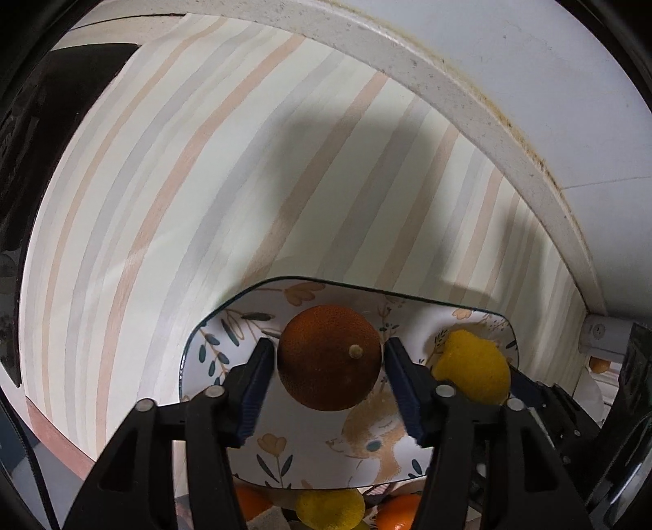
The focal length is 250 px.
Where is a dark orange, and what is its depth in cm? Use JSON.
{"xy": [328, 358], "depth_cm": 10.3}
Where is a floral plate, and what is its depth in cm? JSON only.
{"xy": [327, 469], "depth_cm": 15.3}
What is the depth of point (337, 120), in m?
0.156
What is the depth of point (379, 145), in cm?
16.4
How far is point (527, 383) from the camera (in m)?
0.133
